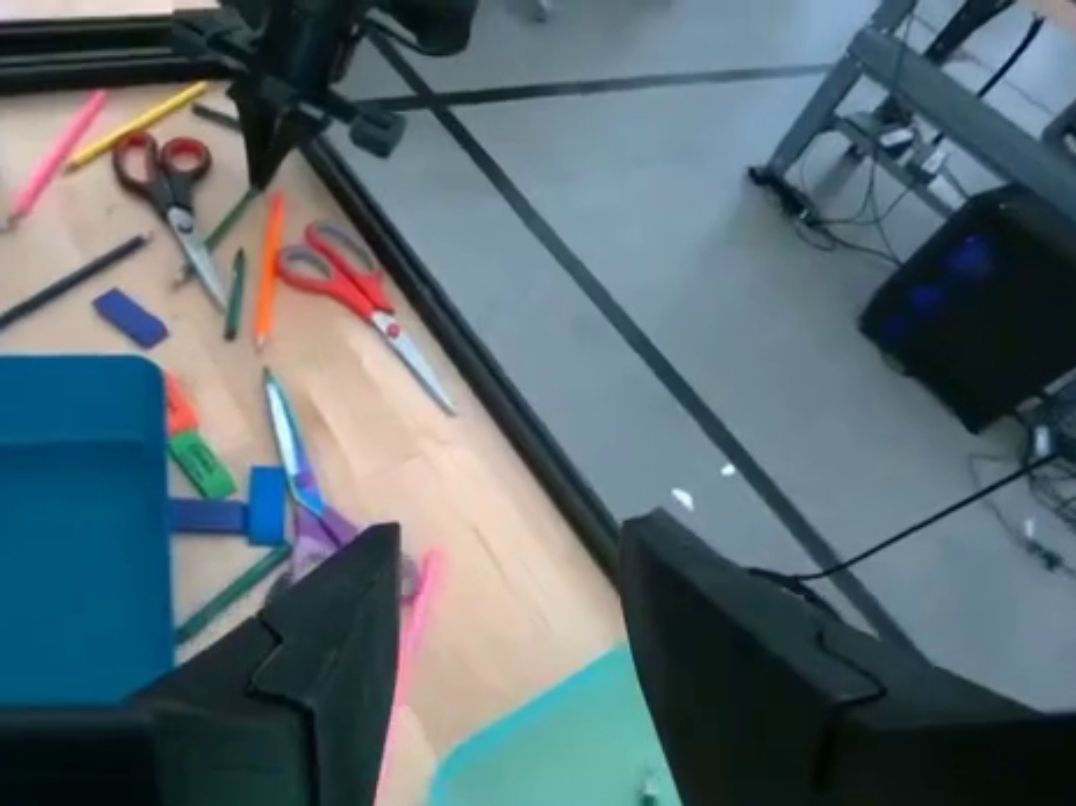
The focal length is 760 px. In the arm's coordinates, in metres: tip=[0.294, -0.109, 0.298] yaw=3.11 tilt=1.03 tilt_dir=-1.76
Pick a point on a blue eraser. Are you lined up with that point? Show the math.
Blue eraser: at (131, 319)
Going straight down, the gripper lands: below the picture
Gap right in the picture ~ -0.142 m
Gap up in the picture ~ 0.302 m
Picture right, in the arm's axes = (cos(yaw), sin(yaw)) = (cos(3.11), sin(3.11)) = (-1.000, 0.032)
Picture up, in the arm's axes = (-sin(yaw), cos(yaw)) = (-0.032, -1.000)
Move = gap right * picture right + gap up * picture up = -0.142 * (-1.000, 0.032) + 0.302 * (-0.032, -1.000) = (0.132, -0.307) m
New position = tip + move = (0.294, -0.109) + (0.132, -0.307) = (0.426, -0.416) m
Distance to move = sqrt(0.132**2 + (-0.307)**2) = 0.334 m
Lined up (within 0.02 m)? 0.334 >= 0.02, so no
